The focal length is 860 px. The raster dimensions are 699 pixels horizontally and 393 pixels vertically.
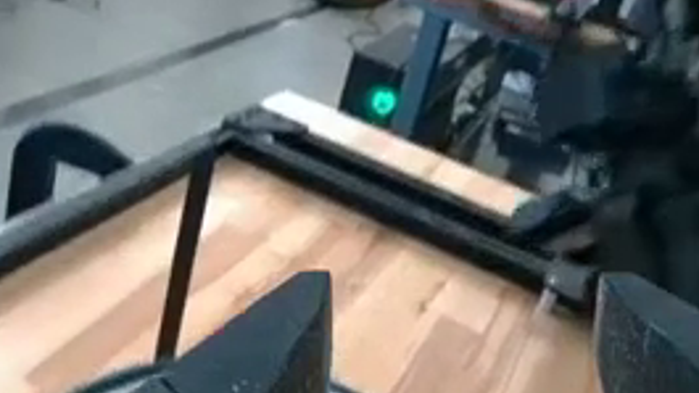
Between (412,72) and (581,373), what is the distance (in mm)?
1354

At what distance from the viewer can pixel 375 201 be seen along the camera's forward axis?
742 millimetres

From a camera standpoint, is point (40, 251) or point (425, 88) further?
point (425, 88)

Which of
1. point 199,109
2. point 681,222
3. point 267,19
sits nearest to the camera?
point 681,222

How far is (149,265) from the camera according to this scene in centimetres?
60.6

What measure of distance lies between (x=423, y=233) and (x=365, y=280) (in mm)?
94

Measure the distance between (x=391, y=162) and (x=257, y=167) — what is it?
0.456 ft

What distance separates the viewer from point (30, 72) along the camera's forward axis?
284.3cm

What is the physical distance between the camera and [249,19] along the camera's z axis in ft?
12.595

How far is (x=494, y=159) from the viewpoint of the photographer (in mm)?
2794

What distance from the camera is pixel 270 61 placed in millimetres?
3444

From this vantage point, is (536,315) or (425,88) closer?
(536,315)

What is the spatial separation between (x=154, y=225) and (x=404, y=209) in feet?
0.692

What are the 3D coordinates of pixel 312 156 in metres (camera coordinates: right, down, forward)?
(-0.033, -0.037, 0.797)

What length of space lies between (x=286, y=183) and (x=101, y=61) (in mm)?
2470

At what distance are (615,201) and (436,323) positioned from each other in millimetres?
276

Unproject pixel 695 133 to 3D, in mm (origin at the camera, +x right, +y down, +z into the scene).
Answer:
(145, -27, 349)

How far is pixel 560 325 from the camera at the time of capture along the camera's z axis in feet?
2.181

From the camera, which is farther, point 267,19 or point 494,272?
point 267,19

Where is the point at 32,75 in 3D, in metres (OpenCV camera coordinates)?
(-1.028, -0.398, 2.829)

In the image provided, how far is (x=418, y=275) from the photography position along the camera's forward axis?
682 millimetres

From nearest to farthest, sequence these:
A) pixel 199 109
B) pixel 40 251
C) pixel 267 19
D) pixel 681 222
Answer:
pixel 681 222 < pixel 40 251 < pixel 199 109 < pixel 267 19

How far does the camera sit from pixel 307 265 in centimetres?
65.5
